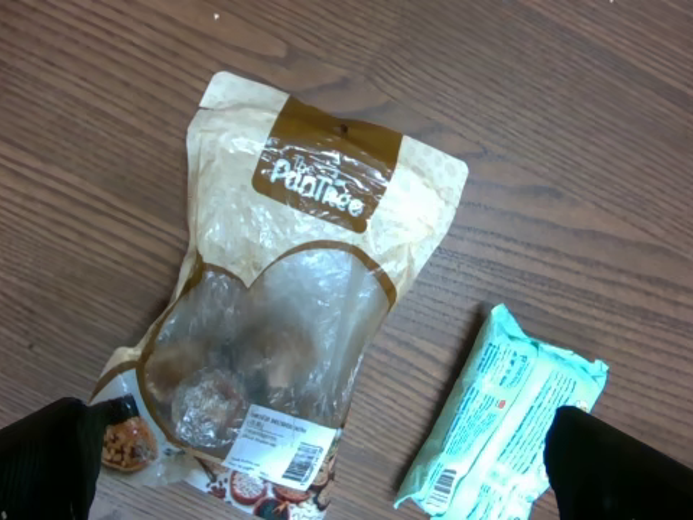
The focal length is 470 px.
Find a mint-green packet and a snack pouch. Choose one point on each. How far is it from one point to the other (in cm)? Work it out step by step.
Mint-green packet: at (477, 478), depth ~ 26.3 cm
Snack pouch: at (325, 195), depth ~ 25.2 cm
Offset in the image plane ~ 17.9 cm
Depth offset = 26.3 - 25.2 = 1.1 cm
Total distance = sqrt(offset in the image plane**2 + depth offset**2) = sqrt(17.9**2 + 1.1**2) = 17.9 cm
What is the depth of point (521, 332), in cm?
26.0
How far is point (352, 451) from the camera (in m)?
0.277
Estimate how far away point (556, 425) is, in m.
0.093
